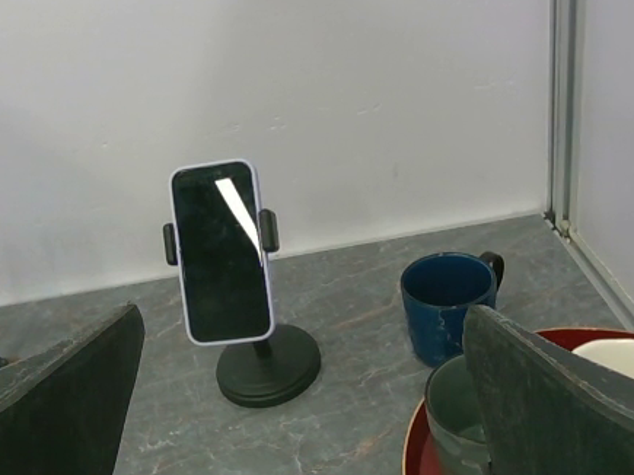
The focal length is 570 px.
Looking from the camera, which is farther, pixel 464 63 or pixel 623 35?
pixel 464 63

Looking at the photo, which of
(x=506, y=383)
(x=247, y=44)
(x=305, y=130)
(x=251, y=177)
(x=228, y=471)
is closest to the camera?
(x=506, y=383)

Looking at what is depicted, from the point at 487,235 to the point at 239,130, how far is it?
35.0 cm

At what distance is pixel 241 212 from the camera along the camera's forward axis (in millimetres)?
462

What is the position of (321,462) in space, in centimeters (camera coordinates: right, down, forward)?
(0.4, 19.6, 49.5)

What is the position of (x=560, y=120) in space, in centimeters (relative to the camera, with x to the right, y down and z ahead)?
(30.7, -14.8, 72.2)

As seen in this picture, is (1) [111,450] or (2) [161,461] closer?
(1) [111,450]

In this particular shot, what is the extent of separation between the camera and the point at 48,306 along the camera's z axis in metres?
0.800

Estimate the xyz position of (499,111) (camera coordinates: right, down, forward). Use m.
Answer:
(0.235, -0.163, 0.737)

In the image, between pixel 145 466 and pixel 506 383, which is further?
pixel 145 466

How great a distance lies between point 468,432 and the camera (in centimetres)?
46.5

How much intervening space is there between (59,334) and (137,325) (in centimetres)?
66.6

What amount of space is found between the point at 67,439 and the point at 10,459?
20 mm

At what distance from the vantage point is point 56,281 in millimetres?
847

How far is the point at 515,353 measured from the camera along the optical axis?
114mm

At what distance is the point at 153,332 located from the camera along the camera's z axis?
70.1 centimetres

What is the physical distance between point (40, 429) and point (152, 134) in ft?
2.265

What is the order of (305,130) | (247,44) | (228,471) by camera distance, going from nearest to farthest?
(228,471)
(247,44)
(305,130)

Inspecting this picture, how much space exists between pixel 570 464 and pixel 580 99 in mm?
690

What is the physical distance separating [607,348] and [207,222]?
31.1 cm

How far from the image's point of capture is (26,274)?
841 millimetres

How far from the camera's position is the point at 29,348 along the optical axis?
0.723m

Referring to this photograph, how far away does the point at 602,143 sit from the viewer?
65.2 cm
